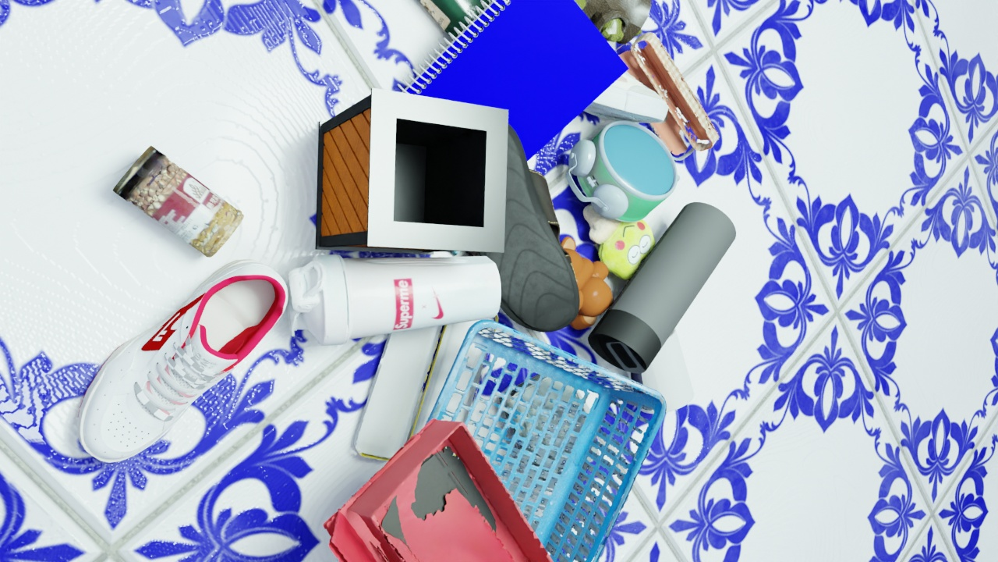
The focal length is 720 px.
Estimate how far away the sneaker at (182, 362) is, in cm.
67.4
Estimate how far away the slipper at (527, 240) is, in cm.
86.0
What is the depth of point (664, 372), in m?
0.924
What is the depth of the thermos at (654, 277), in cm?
93.2
